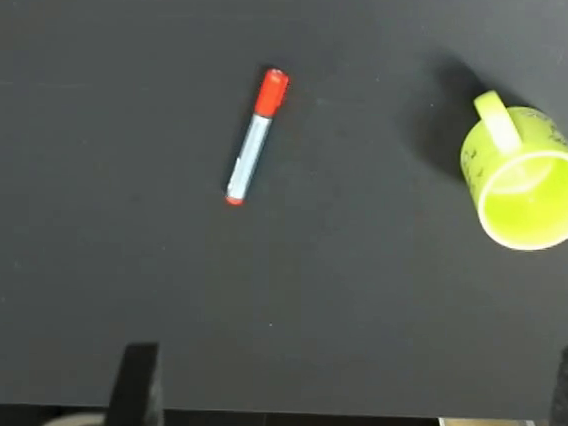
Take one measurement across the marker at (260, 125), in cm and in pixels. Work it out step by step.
True size ≈ 13.3 cm
Opposite edges: (234, 204), (279, 70)
Size in the image = √((279 - 234)² + (204 - 70)²) = 141 px
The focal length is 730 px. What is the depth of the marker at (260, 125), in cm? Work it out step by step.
Distance = focal length · true size / size in the image = 730 · 13.3 / 141 = 68.9 cm
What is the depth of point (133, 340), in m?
0.83
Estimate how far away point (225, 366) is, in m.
0.84
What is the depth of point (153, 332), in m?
0.82
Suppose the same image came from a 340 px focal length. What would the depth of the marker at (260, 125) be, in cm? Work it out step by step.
Distance = focal length · true size / size in the image = 340 · 13.3 / 141 = 32.1 cm
